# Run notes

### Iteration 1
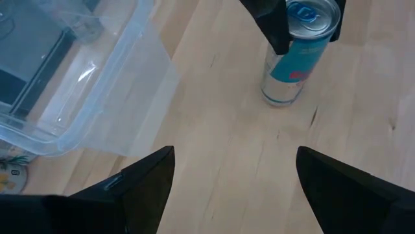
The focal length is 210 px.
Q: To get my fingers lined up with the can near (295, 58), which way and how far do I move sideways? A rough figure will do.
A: Best guess: 66 millimeters to the right.

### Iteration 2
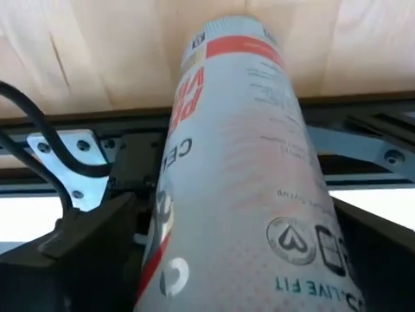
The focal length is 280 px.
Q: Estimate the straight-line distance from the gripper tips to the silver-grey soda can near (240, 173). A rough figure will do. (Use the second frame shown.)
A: Approximately 39 millimeters.
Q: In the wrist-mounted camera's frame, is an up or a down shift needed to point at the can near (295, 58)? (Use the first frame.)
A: Up.
